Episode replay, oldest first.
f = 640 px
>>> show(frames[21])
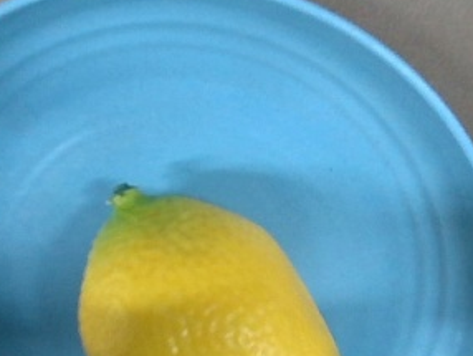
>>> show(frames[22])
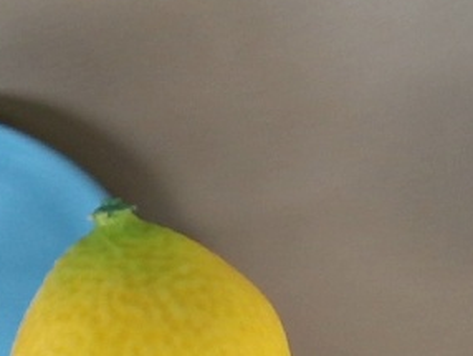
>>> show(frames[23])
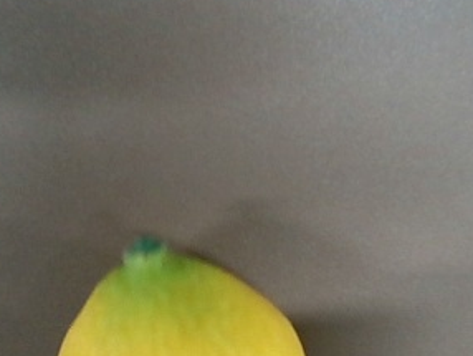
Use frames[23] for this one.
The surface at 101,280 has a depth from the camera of 16 cm.
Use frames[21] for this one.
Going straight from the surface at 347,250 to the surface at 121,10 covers 10 cm.
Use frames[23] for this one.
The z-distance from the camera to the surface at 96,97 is 15 cm.
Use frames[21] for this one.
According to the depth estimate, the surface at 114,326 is 15 cm from the camera.
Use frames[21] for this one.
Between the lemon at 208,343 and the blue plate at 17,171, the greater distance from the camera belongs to the blue plate.
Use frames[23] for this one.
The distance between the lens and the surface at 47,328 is 17 cm.
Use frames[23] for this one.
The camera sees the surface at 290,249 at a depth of 16 cm.
